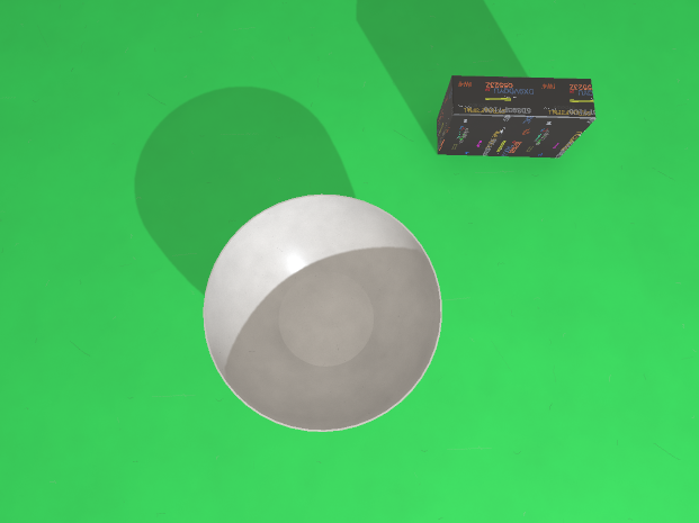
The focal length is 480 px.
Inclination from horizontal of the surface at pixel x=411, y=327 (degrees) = 53°
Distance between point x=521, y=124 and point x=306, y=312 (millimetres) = 241 millimetres
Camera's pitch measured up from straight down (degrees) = 15°
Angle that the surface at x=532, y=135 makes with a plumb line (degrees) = 0°
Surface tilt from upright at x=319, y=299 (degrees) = 90°
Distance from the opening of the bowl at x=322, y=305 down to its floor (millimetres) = 66 millimetres
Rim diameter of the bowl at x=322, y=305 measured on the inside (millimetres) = 172 millimetres
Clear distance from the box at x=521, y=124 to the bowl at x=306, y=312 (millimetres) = 100 millimetres
